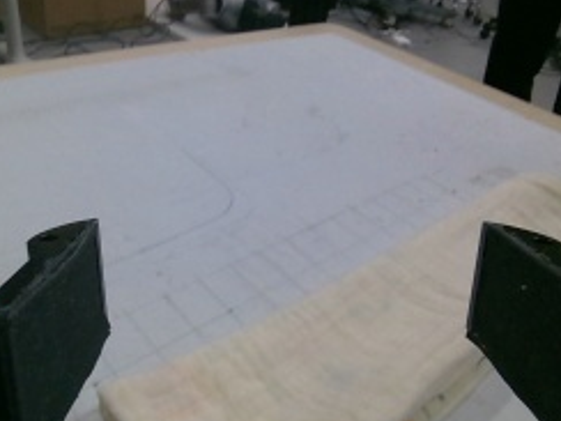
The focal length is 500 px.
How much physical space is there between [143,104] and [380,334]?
10.43 inches

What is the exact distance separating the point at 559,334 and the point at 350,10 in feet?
11.918

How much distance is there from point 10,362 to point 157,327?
15.6 cm

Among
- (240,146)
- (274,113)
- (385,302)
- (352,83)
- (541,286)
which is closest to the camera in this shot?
(541,286)

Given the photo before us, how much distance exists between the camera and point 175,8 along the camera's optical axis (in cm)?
260.8

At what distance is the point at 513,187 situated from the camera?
323mm

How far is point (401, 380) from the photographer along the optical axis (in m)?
0.193

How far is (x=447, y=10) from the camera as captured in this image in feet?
11.329

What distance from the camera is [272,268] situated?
258mm

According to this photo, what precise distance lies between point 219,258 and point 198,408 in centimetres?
9.8

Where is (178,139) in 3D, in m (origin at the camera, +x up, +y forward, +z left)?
(0.050, 0.350, 0.073)

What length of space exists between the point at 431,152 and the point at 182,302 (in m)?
0.251

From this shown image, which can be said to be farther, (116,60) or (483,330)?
(116,60)

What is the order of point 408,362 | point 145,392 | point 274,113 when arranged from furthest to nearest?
point 274,113, point 408,362, point 145,392

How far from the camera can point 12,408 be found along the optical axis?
6.3cm

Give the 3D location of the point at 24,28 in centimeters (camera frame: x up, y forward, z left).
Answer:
(83.7, 222.1, 118.0)

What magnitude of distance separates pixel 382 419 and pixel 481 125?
351 millimetres

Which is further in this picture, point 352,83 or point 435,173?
point 352,83

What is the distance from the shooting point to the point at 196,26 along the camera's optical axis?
2.544 metres

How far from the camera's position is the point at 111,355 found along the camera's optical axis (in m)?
0.198

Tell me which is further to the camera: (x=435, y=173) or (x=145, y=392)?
(x=435, y=173)

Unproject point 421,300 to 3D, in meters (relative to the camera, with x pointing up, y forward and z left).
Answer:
(-0.041, 0.233, -0.064)

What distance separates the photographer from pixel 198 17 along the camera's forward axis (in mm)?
2601
